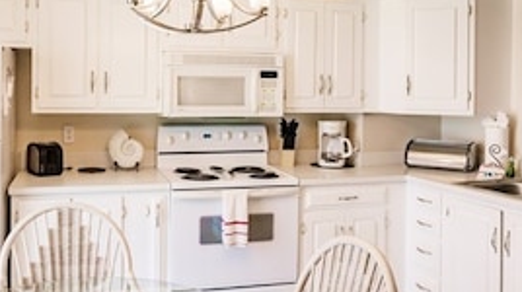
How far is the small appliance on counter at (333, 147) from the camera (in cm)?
400.8
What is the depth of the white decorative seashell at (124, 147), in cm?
367.8
